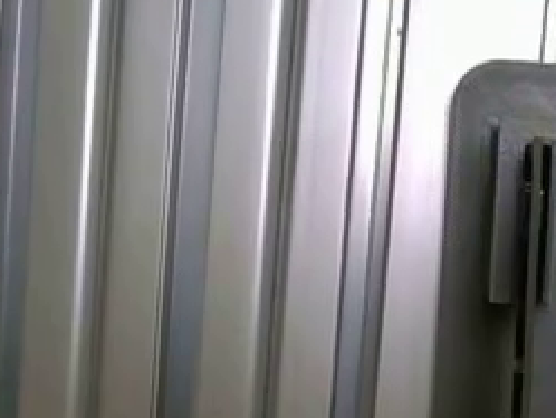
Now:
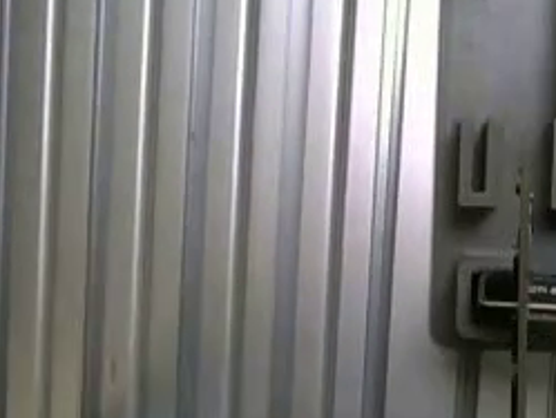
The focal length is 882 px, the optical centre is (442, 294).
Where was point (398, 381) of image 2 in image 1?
out of view
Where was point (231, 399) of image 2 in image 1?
out of view
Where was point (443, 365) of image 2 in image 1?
out of view
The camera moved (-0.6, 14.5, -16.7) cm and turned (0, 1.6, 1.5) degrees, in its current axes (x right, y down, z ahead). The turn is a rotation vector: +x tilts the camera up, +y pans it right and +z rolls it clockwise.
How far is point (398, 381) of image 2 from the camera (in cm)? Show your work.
Match in image 1: out of view, so can't triangulate
Depth by eye ≈ 37.3 cm
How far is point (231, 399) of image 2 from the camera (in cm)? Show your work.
Match in image 1: out of view, so can't triangulate
Depth by eye ≈ 37.0 cm
